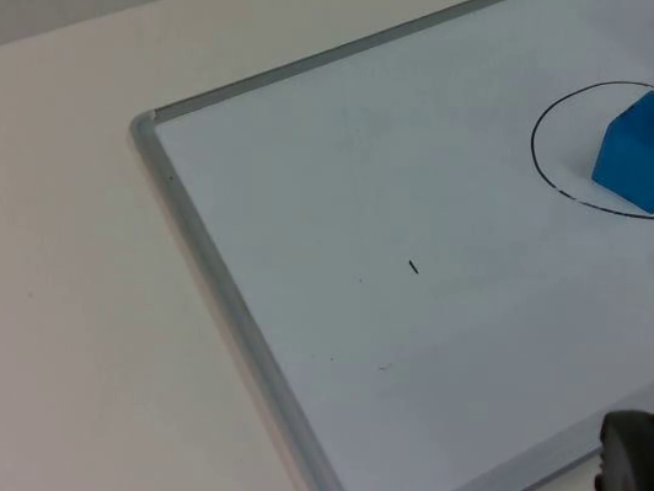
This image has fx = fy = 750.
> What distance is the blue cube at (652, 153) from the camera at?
It's 47.1 cm away.
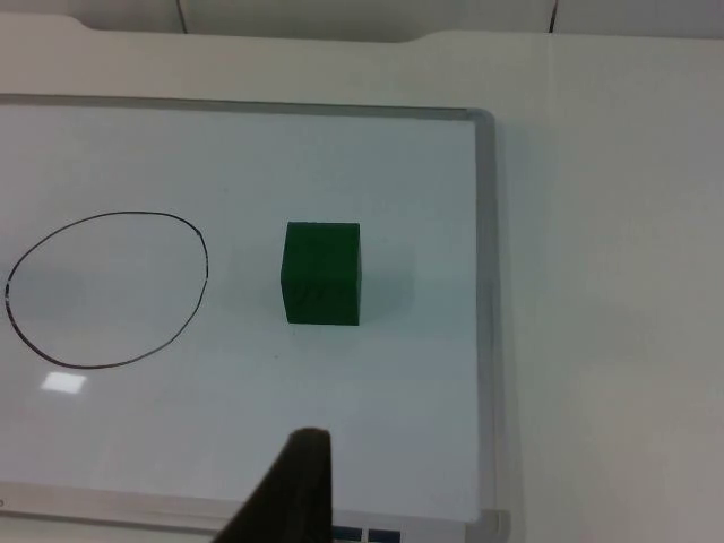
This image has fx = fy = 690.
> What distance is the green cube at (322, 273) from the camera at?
It's 43.0 cm away.
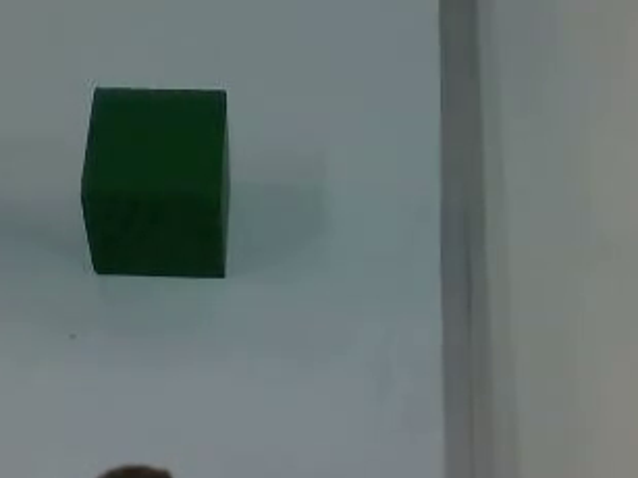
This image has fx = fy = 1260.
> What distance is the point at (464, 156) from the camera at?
It's 50.6 cm away.
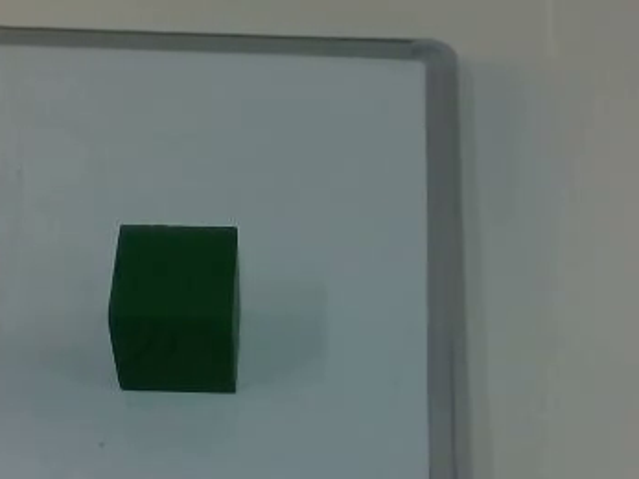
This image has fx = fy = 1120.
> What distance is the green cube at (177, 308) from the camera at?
It's 42.5 cm away.
